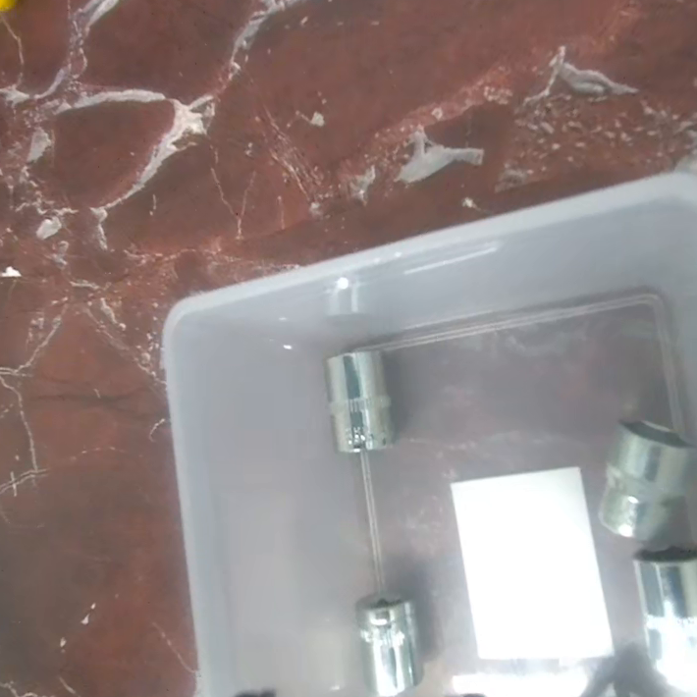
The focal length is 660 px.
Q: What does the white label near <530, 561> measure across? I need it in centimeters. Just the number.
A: 3.5
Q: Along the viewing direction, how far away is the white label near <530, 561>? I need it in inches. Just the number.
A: 7.1
